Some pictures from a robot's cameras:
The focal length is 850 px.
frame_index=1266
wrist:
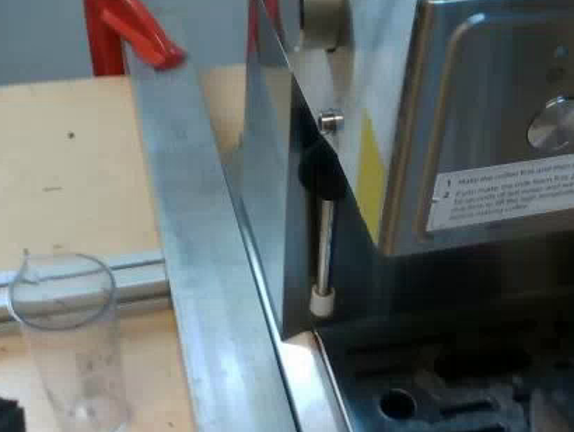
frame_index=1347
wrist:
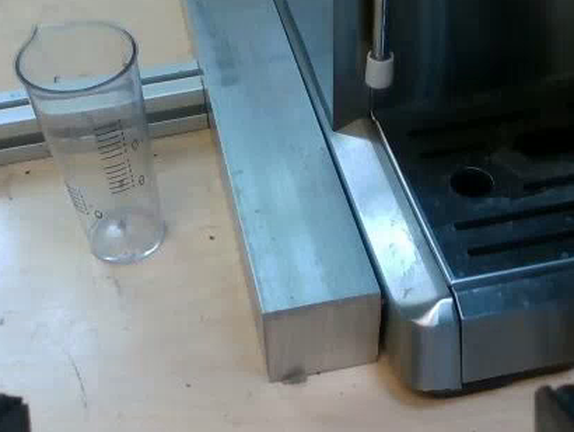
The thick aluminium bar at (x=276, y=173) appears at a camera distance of 40.3 centimeters.
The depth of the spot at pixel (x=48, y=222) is 45.8 centimeters.
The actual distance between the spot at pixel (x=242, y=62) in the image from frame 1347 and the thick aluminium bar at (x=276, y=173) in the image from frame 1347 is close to 9.1 centimeters.
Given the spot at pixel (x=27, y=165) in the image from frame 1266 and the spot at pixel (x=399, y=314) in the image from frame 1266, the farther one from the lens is the spot at pixel (x=27, y=165) in the image from frame 1266.
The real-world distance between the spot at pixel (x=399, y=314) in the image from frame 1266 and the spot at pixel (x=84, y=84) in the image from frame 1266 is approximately 38.1 centimeters.
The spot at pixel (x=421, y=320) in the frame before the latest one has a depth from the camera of 48.4 centimeters.
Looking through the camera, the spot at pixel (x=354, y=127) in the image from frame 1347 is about 41.9 centimeters away.
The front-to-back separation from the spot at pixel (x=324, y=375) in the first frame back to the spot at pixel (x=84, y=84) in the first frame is 27.5 centimeters.
